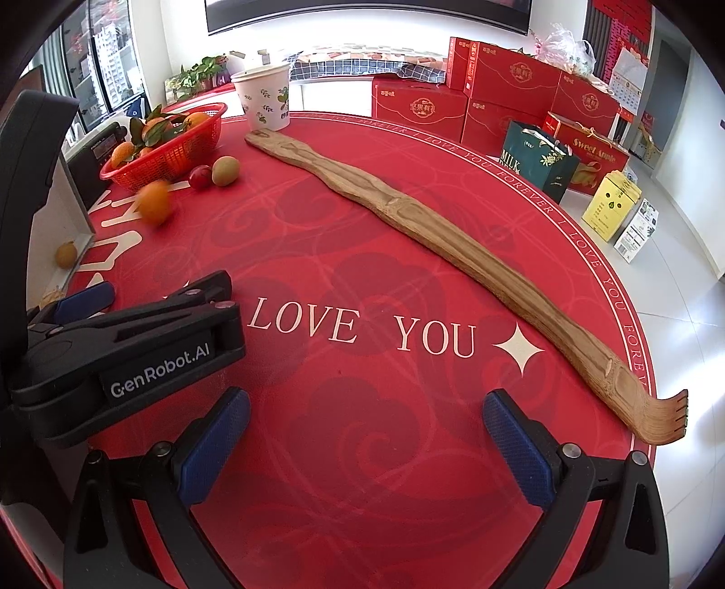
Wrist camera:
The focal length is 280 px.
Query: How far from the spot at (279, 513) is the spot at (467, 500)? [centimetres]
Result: 7.6 cm.
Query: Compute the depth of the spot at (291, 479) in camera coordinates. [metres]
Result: 0.095 m.
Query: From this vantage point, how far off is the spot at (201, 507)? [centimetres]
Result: 8.3 cm.
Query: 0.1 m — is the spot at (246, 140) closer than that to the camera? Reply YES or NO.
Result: NO.
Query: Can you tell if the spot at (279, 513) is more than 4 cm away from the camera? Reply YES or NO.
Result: YES.
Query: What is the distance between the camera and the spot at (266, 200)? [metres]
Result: 0.191 m.
